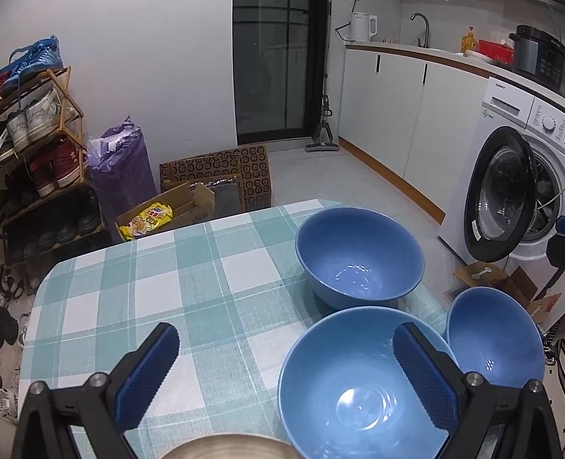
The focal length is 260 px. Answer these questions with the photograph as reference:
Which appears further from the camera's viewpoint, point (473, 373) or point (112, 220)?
point (112, 220)

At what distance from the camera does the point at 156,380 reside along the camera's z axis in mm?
78

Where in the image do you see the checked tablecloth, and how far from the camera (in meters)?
(188,290), 0.359 meters

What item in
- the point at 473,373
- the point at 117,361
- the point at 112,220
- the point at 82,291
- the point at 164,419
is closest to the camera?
the point at 473,373

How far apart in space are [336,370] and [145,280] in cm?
31.7

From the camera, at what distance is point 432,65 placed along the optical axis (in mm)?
948

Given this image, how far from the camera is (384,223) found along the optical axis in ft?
1.188

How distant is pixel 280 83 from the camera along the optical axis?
1629mm

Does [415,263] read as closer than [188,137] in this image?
Yes

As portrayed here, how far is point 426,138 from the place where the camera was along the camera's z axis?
117.0cm

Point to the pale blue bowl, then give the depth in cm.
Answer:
[355,394], 22.9 cm

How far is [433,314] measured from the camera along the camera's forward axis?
0.319m

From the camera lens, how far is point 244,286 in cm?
36.7

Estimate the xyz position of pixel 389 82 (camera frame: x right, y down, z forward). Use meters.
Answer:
(0.641, -0.910, 1.284)

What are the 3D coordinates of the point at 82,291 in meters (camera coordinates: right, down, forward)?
(-0.353, 0.100, 0.340)

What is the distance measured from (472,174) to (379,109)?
0.832 meters

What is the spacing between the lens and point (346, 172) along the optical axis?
1662 mm

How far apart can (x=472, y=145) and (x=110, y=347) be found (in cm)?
127.9

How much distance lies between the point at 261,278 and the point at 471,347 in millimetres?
327
